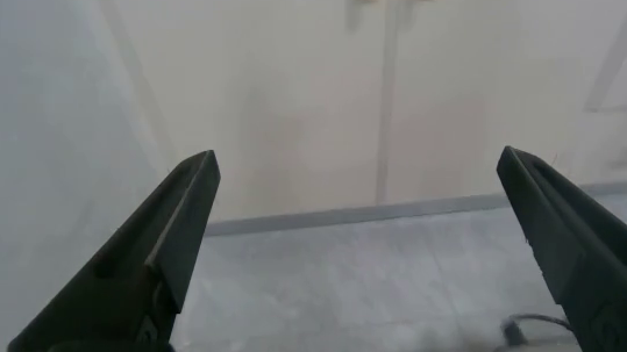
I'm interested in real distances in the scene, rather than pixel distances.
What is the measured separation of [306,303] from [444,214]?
41.7cm

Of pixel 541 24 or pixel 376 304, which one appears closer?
pixel 541 24

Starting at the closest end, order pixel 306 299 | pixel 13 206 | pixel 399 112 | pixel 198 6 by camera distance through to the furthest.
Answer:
pixel 13 206 → pixel 198 6 → pixel 399 112 → pixel 306 299

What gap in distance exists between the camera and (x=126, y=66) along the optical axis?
59.4 cm

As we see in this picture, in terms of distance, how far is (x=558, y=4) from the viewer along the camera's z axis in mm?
574

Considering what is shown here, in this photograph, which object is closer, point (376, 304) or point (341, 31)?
point (341, 31)

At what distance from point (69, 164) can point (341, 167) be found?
0.46 metres

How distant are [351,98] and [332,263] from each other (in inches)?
16.16

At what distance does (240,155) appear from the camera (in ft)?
2.39

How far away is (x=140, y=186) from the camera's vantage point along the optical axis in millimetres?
639

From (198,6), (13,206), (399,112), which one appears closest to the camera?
(13,206)

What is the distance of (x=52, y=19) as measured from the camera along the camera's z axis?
466 millimetres

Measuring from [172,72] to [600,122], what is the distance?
819 millimetres

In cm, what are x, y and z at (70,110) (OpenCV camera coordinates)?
(-30.3, -8.1, 48.8)

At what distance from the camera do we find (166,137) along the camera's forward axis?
2.253 feet

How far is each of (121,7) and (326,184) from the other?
463mm

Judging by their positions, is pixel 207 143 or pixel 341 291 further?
pixel 341 291

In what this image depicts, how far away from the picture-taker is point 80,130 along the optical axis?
0.51 meters

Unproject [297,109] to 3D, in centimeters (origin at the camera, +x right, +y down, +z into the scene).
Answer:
(-2.8, -11.6, 67.0)

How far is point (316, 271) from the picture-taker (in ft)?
2.88

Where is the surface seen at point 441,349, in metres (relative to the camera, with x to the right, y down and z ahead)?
(0.253, 0.343, 0.737)

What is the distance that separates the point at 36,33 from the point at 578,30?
30.37 inches

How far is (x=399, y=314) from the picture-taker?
79.6 cm
